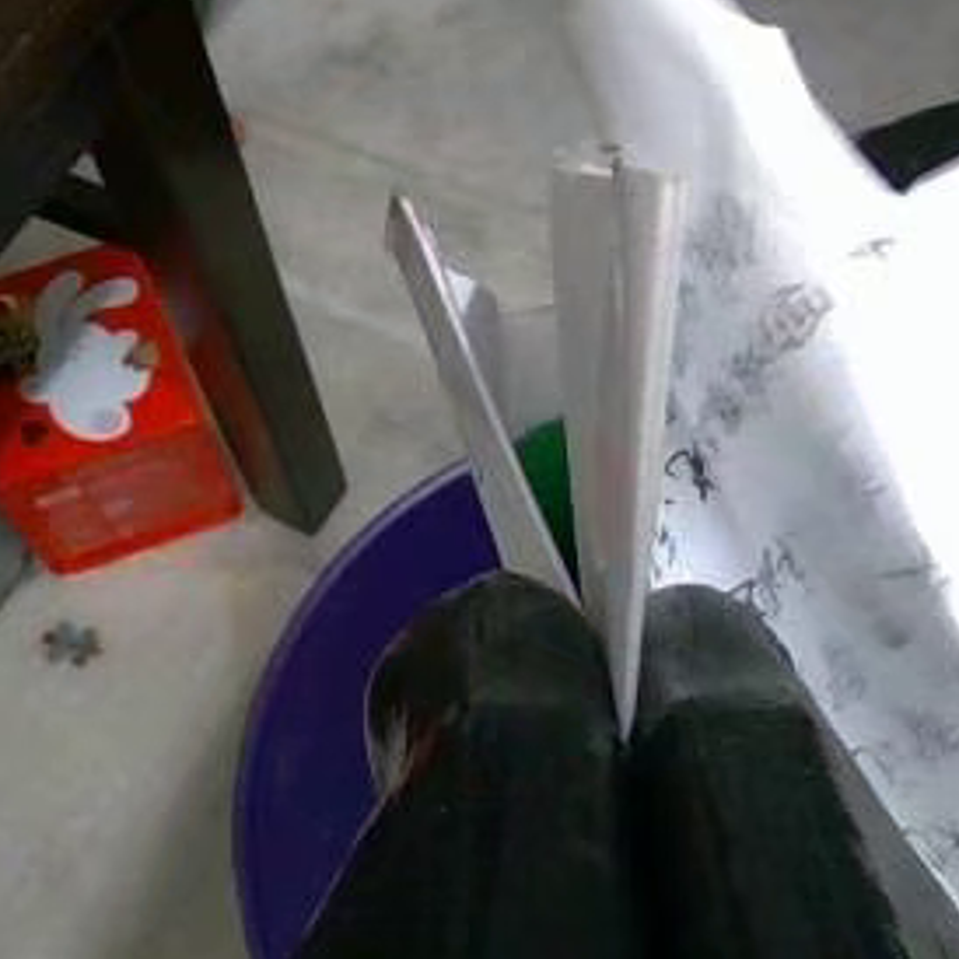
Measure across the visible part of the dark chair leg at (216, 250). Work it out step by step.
Physical size ≈ 4.6 cm
Edges: (158, 269), (265, 235)
Apparent size = √((265 − 158)² + (269 − 235)²) = 112 px
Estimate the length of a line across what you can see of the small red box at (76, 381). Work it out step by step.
Physical size ≈ 15.6 cm
Edges: (39, 268), (132, 547)
Apparent size = √((132 − 39)² + (547 − 268)²) = 294 px
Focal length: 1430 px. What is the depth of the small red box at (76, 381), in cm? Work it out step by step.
Distance from the camera = focal length × physical size / apparent size = 1430 × 15.6 / 294 = 75.9 cm
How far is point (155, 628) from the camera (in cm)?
80.3
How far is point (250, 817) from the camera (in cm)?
44.3
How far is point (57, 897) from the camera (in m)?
0.75
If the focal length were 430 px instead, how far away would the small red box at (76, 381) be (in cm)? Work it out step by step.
Distance from the camera = focal length × physical size / apparent size = 430 × 15.6 / 294 = 22.8 cm
